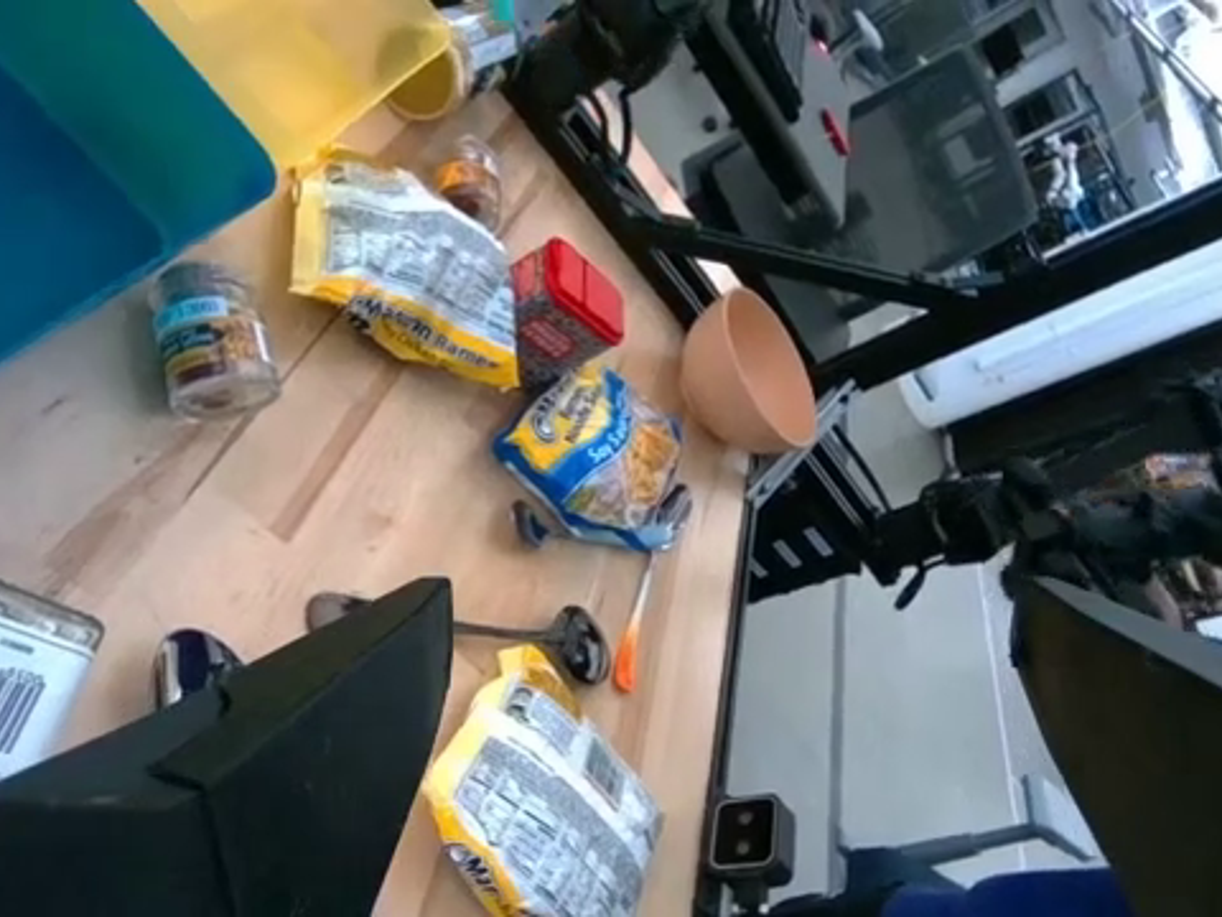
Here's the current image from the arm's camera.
If someone accidentally deleted half the image and the spice jar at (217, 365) vanished, which half went, right or left?
Answer: left
Panning which way, right or left, would bring the ramen packet at (398, 258) through the centre of the view before it exits?
Answer: left
Which would use up less space in a suitcase: the spice jar or the ramen packet at (398, 258)?
Answer: the spice jar
Suppose a fan blew on the spice jar from the side that faces the centre of the picture. Which way would it get pushed, left or right?
Answer: left
After spinning the image half a turn, is the ramen packet at (398, 258) on the left-hand side?
Answer: no
